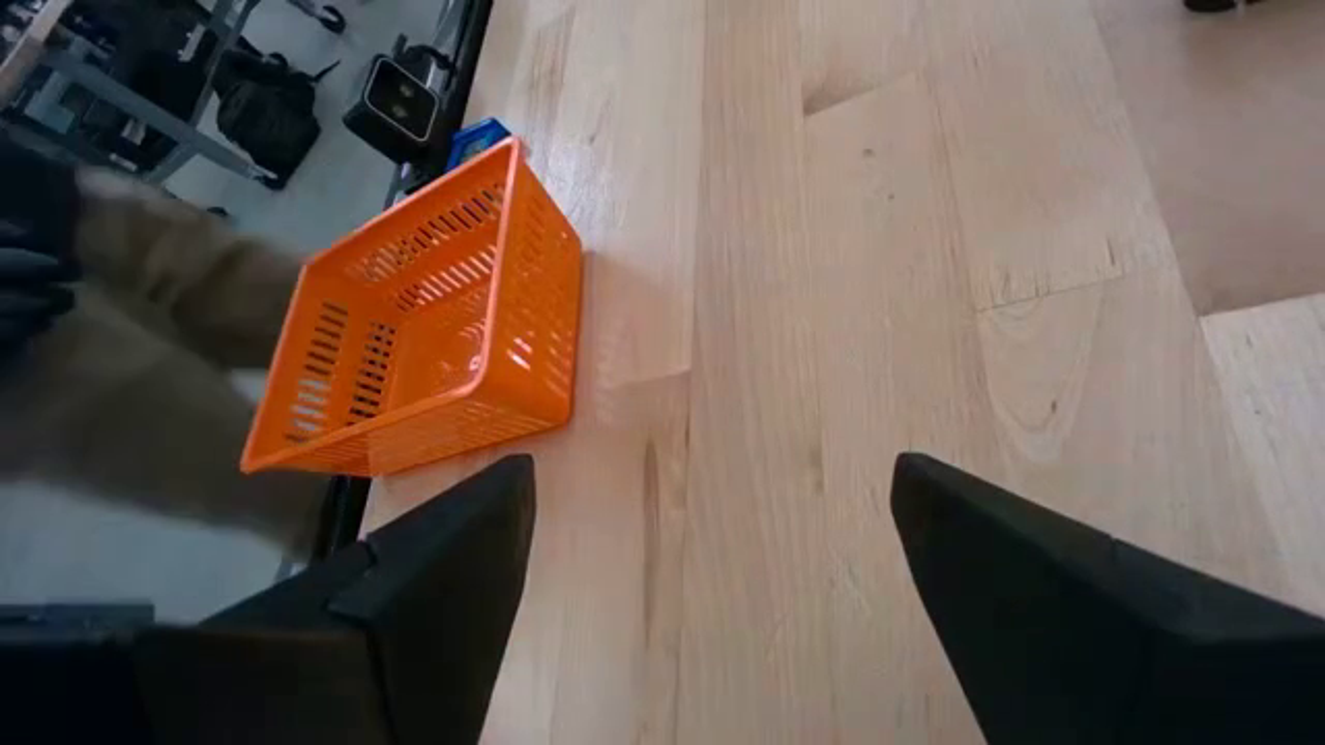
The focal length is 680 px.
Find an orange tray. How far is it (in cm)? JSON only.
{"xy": [425, 352], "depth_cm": 33.3}
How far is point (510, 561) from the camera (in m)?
0.093
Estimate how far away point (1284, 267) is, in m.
0.145
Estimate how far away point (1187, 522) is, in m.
0.136
